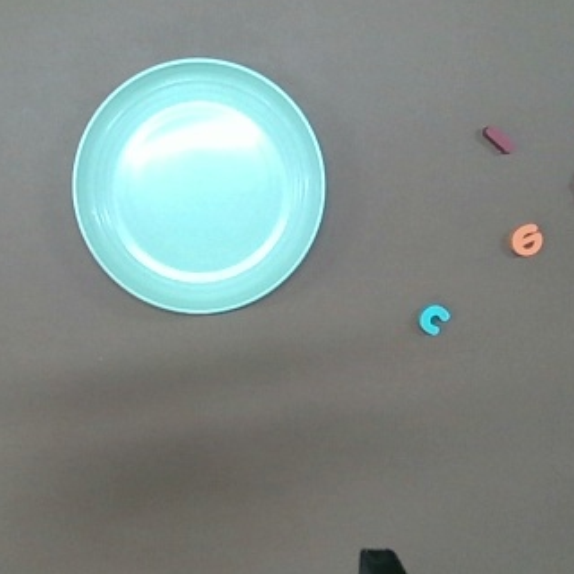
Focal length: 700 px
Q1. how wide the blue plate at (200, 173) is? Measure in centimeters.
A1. 20 cm.

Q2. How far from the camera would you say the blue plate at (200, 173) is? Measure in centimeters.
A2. 56 cm.

